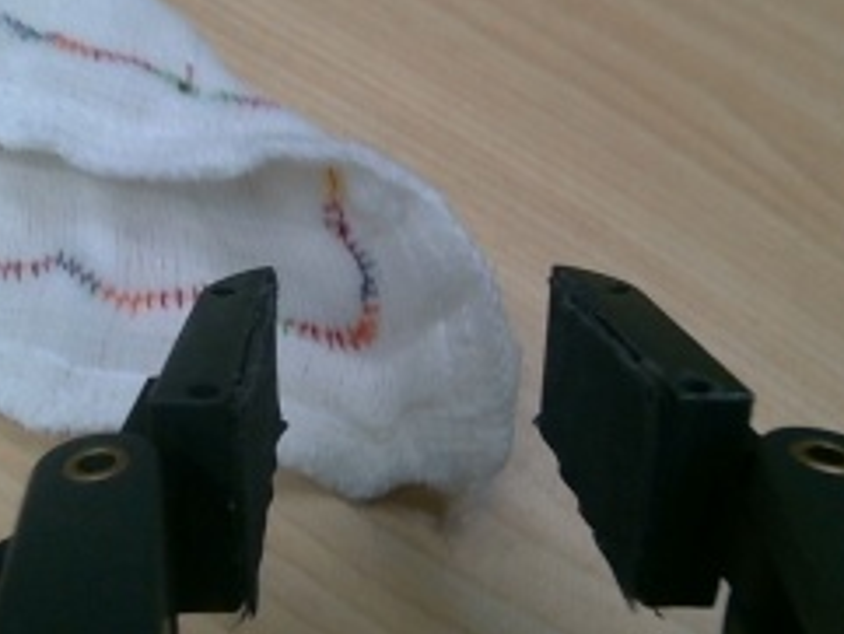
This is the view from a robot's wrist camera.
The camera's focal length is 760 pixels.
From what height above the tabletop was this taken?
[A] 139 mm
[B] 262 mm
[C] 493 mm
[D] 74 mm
A
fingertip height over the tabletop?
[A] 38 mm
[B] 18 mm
A
